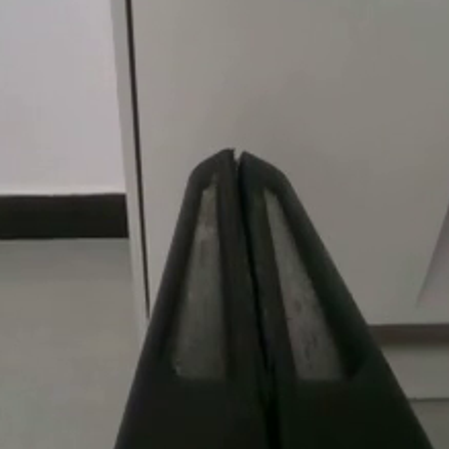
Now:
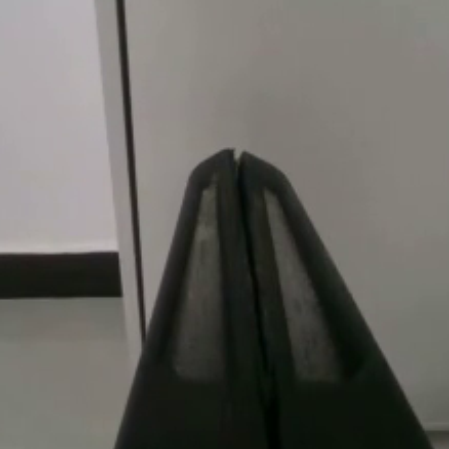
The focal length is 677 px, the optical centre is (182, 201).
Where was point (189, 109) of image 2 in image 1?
[183, 11]
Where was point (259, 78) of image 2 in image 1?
out of view
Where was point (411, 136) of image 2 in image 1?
[357, 37]
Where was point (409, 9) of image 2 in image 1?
out of view
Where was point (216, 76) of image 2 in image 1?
out of view
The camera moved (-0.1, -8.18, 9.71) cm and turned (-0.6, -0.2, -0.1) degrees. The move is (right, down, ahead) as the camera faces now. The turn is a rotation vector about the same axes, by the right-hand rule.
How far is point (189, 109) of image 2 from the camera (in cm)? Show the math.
Match in image 1: (183, 11)
Lens distortion: small
Without the rotation = (183, 11) rotated by (0.6, 0.2, 0.1) degrees = (186, 3)
Parallax in y = 3 − 109 = -106 px
Pixels from centre = 3 − 201 = -198 px
Depth = (focal length × move down − pixels from centre × move ahead) / parallax = (677 × (-8.18) − (-198) × 9.71) / (-106) = (-5537.86 − (-1922.58)) / (-106) = -3615.28 / (-106) = 34.1 cm
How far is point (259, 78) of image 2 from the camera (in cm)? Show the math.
Match in image 1: out of view, so can't triangulate
Depth ≈ 33.2 cm
